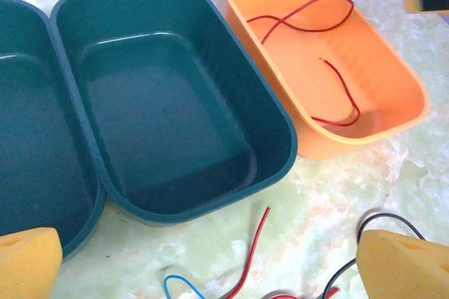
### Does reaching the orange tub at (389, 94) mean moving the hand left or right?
right

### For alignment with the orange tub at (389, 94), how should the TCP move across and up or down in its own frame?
Right: 210mm, down: 59mm

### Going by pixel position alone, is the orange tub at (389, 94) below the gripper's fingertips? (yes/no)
No

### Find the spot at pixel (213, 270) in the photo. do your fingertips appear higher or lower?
Higher

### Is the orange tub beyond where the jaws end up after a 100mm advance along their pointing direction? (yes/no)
Yes

